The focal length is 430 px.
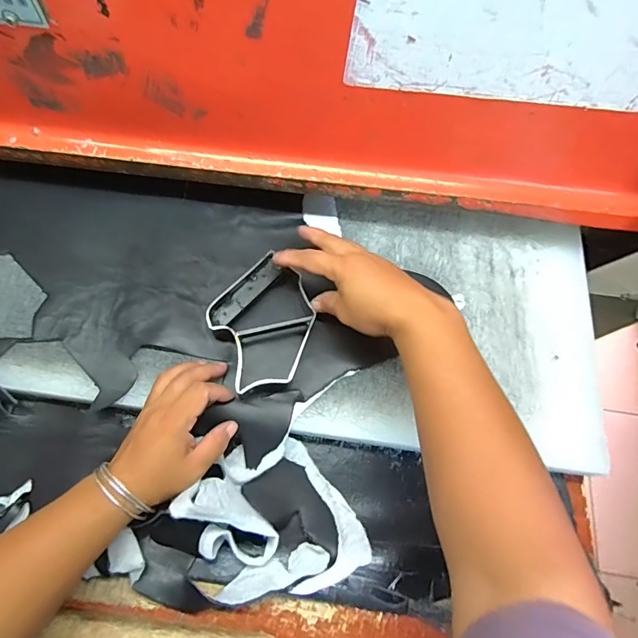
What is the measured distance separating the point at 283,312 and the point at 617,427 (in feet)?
5.042

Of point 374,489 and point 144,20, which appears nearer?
point 144,20

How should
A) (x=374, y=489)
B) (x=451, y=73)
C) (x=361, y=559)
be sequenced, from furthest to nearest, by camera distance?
(x=374, y=489)
(x=361, y=559)
(x=451, y=73)

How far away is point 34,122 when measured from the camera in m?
0.437

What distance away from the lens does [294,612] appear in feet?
1.303

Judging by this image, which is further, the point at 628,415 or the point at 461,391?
the point at 628,415

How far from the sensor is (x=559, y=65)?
1.162ft

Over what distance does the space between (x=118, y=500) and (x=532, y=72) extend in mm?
480

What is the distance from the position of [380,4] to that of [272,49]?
0.090 m

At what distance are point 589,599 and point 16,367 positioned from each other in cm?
50.7

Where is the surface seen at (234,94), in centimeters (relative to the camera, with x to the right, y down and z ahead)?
(-8.1, -21.0, 39.9)

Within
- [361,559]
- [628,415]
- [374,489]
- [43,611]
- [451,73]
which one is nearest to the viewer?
[43,611]

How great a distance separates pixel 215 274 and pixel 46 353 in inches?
7.82

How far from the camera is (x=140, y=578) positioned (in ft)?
1.234

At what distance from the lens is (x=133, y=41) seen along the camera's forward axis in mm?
347

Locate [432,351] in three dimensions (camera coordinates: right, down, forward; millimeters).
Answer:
(87, 25, 355)

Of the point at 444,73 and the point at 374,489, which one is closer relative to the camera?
the point at 444,73

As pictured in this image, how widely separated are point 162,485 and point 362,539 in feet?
0.641

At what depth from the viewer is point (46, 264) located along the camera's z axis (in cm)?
47.4

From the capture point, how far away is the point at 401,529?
1.440ft

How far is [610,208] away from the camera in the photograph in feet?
1.577

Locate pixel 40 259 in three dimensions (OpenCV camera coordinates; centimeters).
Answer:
(-32.9, -7.0, 47.9)

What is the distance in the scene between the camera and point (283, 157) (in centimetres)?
46.6
